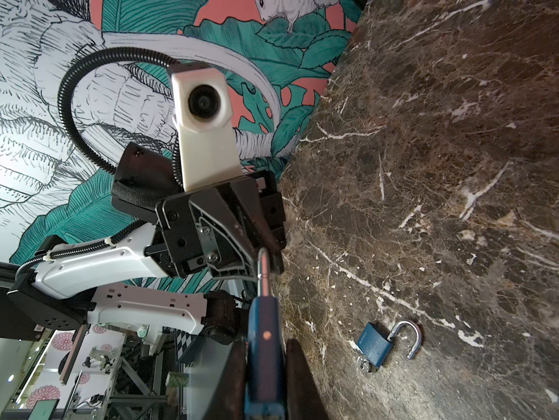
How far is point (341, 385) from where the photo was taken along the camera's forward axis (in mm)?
336

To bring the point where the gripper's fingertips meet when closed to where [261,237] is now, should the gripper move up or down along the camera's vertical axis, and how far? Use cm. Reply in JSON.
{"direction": "up", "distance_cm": 3.8}

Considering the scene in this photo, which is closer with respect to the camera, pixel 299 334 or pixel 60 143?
pixel 299 334

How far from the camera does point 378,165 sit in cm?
41.7

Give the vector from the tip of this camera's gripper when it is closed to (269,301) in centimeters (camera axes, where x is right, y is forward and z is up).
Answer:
(0.4, 0.2, 1.9)

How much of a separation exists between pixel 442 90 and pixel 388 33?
229 mm

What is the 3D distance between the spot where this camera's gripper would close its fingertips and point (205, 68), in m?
0.150

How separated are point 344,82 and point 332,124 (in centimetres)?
10.7

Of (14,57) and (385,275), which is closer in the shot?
(385,275)

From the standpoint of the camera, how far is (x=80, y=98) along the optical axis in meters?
0.515

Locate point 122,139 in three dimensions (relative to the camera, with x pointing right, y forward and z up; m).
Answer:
(-0.398, 0.572, 0.166)

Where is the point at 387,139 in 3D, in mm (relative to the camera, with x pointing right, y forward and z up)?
(183, 420, 112)

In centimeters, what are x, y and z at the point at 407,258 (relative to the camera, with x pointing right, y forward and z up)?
(16.9, 32.3, -6.0)

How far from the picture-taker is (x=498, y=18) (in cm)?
33.6

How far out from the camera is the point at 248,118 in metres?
0.667

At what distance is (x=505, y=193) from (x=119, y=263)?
0.449 metres

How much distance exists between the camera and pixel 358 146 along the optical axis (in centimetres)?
47.4

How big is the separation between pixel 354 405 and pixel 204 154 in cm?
35.0

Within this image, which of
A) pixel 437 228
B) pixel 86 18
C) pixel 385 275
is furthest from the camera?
pixel 86 18

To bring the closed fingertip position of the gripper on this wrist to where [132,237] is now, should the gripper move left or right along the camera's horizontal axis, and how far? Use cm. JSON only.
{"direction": "left", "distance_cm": 18.9}

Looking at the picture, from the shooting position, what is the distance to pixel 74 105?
515 mm

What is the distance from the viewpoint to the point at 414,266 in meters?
0.312

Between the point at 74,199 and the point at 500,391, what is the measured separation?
839 millimetres

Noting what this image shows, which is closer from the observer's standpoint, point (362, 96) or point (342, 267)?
point (342, 267)

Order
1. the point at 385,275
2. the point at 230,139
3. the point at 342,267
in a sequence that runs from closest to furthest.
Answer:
the point at 230,139 → the point at 385,275 → the point at 342,267

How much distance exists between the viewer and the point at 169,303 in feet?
1.386

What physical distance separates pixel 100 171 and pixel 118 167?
490 mm
